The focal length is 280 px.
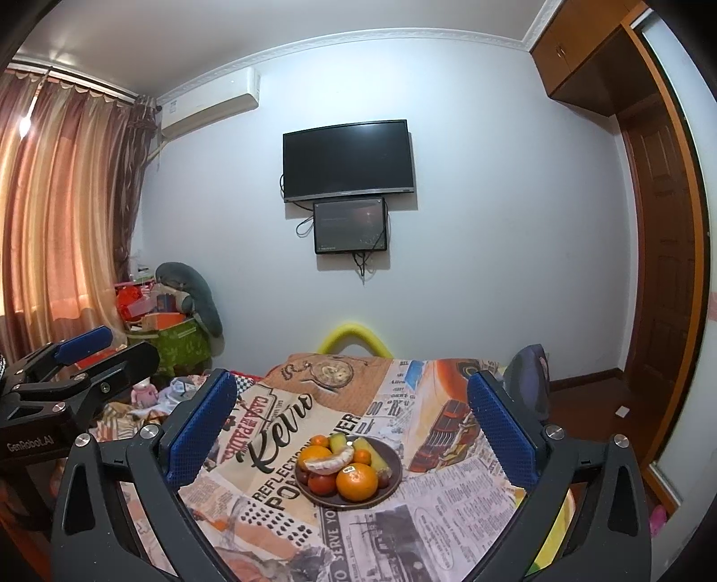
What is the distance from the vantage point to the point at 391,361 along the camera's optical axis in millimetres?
859

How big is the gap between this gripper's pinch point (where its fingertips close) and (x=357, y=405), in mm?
595

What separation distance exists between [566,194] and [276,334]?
2.046 m

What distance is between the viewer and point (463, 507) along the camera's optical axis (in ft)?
1.043

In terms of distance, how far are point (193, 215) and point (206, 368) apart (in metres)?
1.082

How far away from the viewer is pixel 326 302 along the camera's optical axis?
1.590 meters

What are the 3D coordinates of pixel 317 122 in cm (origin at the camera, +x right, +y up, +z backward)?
(-20.0, 104.6, -142.2)

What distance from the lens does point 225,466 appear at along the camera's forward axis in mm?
407

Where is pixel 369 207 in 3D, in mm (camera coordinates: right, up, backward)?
(102, 466, -1392)

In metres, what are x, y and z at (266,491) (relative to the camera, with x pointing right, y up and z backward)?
(-0.144, -0.338, -0.377)

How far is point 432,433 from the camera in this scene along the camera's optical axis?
526mm

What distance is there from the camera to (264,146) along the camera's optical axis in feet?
4.895

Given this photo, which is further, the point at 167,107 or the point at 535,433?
the point at 167,107

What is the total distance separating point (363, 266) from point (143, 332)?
1.385 metres

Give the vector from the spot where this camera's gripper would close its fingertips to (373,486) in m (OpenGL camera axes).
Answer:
(0.035, -0.258, -0.227)

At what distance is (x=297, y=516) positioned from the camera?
0.325 m

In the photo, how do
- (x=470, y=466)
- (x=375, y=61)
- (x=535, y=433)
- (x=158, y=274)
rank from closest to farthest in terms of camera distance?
(x=535, y=433), (x=470, y=466), (x=375, y=61), (x=158, y=274)

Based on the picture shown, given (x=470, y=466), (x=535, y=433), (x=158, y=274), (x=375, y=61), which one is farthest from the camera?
(x=158, y=274)

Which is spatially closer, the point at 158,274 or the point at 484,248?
the point at 484,248

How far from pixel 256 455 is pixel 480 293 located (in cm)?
138.6

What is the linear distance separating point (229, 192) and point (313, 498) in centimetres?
172.5

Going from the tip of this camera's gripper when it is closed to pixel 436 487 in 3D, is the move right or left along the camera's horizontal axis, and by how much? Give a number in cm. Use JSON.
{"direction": "right", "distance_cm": 14.6}

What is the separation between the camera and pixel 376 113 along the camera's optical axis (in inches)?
53.68

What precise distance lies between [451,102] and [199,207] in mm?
1755

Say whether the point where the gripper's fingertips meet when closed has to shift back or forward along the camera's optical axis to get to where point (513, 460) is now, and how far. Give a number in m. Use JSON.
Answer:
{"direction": "back", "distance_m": 0.055}

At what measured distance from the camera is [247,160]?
4.991ft

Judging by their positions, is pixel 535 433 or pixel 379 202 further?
pixel 379 202
